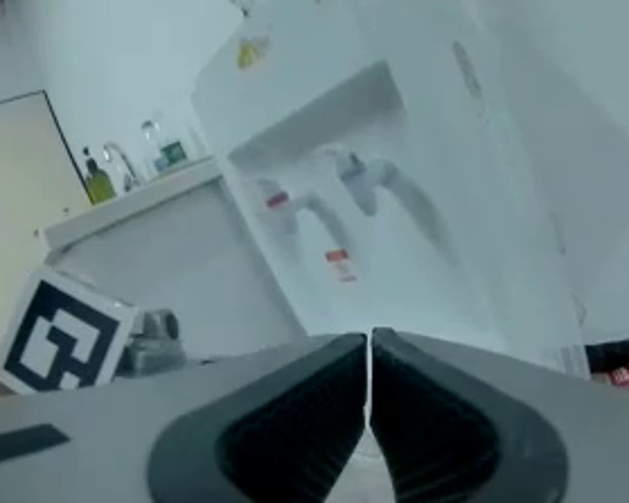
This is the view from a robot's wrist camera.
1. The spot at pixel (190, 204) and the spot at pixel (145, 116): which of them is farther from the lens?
Of the spot at pixel (190, 204) and the spot at pixel (145, 116), the one sitting further away is the spot at pixel (145, 116).
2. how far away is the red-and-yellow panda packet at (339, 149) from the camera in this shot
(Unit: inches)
There isn't a red-and-yellow panda packet in this view.
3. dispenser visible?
yes
